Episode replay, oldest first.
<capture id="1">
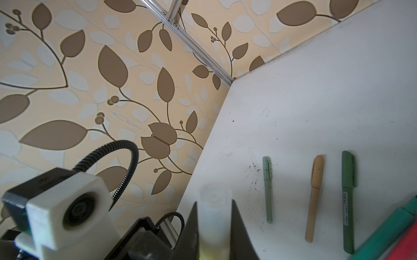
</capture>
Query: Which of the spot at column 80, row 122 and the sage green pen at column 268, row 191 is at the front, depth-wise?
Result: Should be the sage green pen at column 268, row 191.
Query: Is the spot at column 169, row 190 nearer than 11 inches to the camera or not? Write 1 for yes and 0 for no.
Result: 0
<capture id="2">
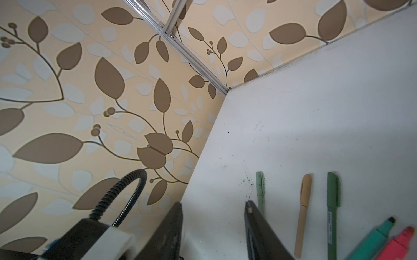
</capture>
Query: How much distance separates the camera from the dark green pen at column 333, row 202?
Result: Depth: 9.8 inches.
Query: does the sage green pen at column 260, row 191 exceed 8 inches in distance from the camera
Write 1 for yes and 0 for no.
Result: 1
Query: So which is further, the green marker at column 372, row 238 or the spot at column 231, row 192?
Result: Looks like the spot at column 231, row 192.
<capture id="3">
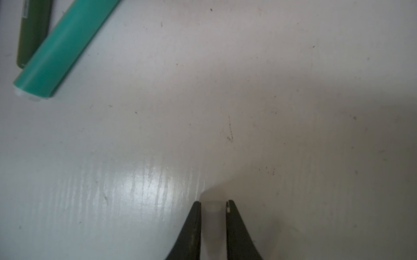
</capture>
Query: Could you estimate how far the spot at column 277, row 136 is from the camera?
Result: I'd estimate 4.0 inches.
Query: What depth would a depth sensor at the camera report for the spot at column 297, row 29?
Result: The depth is 4.0 inches.
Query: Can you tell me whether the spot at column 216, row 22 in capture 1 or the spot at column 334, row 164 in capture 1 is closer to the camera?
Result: The spot at column 334, row 164 in capture 1.
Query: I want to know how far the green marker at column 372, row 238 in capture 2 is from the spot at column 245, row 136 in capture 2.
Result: About 13.8 inches, straight-line.
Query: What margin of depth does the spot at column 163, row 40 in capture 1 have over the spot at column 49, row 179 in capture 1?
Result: 22.5 inches farther.
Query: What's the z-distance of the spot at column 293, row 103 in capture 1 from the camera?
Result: I'd say 15.7 inches.
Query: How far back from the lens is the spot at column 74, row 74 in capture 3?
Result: Depth: 4.0 inches.
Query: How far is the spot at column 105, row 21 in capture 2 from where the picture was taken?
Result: 22.6 inches from the camera.
